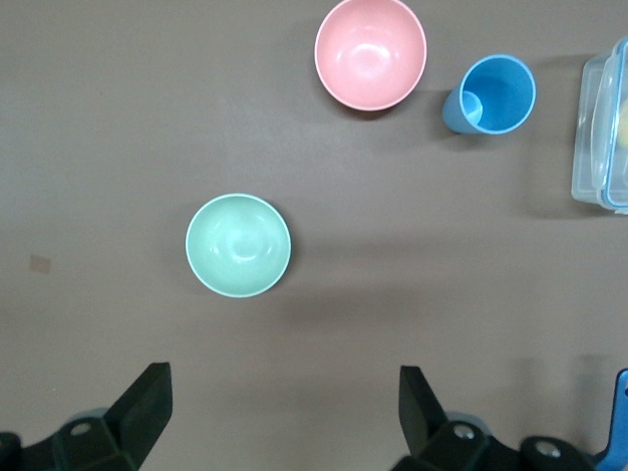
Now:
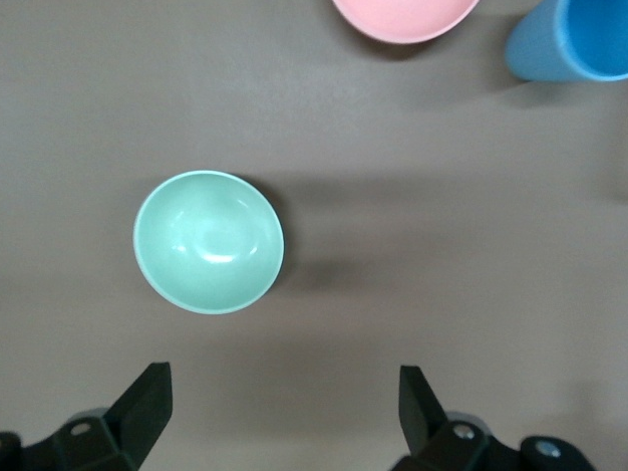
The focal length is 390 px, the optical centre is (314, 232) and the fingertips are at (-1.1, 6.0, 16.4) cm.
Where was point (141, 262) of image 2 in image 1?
[189, 259]
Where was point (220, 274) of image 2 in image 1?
[243, 269]
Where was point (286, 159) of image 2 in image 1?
[292, 188]
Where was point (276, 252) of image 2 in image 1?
[285, 253]
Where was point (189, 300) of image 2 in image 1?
[221, 288]
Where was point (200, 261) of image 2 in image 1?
[229, 259]
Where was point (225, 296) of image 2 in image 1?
[247, 285]
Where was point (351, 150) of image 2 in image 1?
[338, 181]
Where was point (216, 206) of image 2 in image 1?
[242, 220]
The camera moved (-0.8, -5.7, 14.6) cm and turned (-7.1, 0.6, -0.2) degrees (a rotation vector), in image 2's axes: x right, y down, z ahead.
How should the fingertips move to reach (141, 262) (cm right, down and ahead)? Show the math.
In image 1: (189, 259)
Lens distortion: small
Corrected for the turn = (189, 259) rotated by (7.1, -0.6, 0.2) degrees = (185, 210)
Parallax in y = 210 - 262 = -52 px
Pixels from centre = 210 - 232 = -22 px
Depth = (focal length · move down - pixels from centre · move ahead) / parallax = (390 · (-5.7) - (-22) · 14.6) / (-52) = (-2223 - (-321.2)) / (-52) = -1901.8 / (-52) = 36.6 cm
Right of the camera = (x - centre x) · depth / focal length = (141 - 314) · 36.6 / 390 = -16.2 cm
Down from the camera = (y - centre y) · depth / focal length = (262 - 232) · 36.6 / 390 = 2.8 cm
Offset = (right, down, depth) - fingertips = (-16.2, 2.8, 36.6) - (-1.1, 6.0, 16.4) = (-15.1, -3.2, 20.2) cm
Would closing now pinch that exact spot? no
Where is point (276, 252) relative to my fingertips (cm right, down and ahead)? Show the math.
In image 1: (285, 253)
Lens distortion: small
Corrected for the turn = (285, 253) rotated by (7.1, -0.6, 0.2) degrees = (281, 204)
Parallax in y = 204 - 252 = -48 px
Pixels from centre = 204 - 232 = -28 px
Depth = (focal length · move down - pixels from centre · move ahead) / parallax = (390 · (-5.7) - (-28) · 14.6) / (-48) = (-2223 - (-408.8)) / (-48) = -1814.2 / (-48) = 37.8 cm
Right of the camera = (x - centre x) · depth / focal length = (276 - 314) · 37.8 / 390 = -3.7 cm
Down from the camera = (y - centre y) · depth / focal length = (252 - 232) · 37.8 / 390 = 1.9 cm
Offset = (right, down, depth) - fingertips = (-3.7, 1.9, 37.8) - (-1.1, 6.0, 16.4) = (-2.6, -4.1, 21.4) cm
Would closing now pinch that exact spot? no
